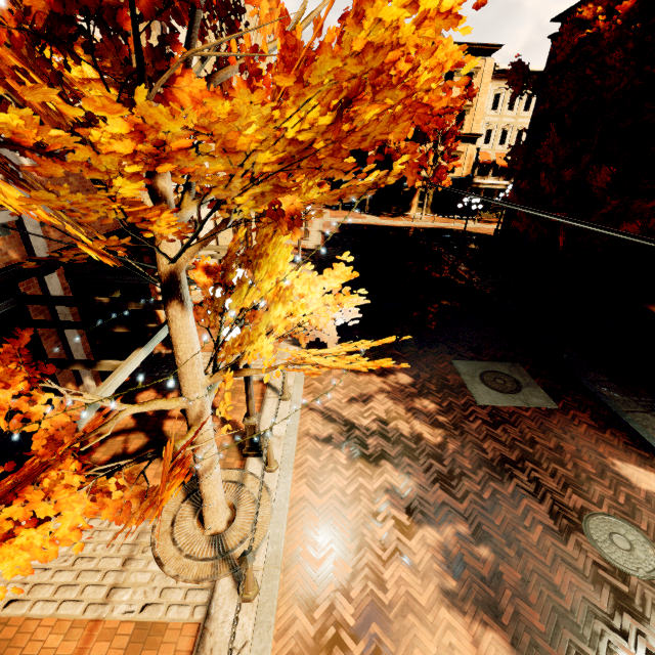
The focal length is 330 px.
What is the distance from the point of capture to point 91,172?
1.48m

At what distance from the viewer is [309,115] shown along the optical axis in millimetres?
1584

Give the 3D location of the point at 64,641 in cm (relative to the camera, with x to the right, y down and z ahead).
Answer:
(-314, 375, 391)

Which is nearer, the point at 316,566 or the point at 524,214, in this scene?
the point at 316,566

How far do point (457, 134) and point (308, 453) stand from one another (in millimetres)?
33944

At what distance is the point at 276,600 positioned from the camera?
436cm

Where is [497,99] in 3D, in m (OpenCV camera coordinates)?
(16.89, -22.58, 32.47)

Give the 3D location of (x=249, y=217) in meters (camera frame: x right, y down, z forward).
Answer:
(-0.61, -0.86, 2.57)

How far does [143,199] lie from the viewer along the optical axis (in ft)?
8.43

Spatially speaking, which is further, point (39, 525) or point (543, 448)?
point (543, 448)

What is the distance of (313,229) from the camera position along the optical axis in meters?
26.5

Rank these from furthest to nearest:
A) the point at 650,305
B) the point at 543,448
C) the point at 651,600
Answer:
the point at 650,305
the point at 543,448
the point at 651,600

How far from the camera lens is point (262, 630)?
4039 millimetres

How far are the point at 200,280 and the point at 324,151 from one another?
11.3 feet

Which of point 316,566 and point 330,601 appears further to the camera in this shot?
point 316,566

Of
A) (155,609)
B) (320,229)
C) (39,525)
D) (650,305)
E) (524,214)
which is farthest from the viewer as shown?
(320,229)

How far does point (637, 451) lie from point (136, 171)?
32.8ft

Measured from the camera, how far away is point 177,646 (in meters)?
3.91

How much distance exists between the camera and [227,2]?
11.9 feet

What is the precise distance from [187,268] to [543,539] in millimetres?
8596

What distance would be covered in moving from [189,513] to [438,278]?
15.3m

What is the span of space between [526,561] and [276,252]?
231 inches

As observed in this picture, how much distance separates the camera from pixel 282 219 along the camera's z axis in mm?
2428
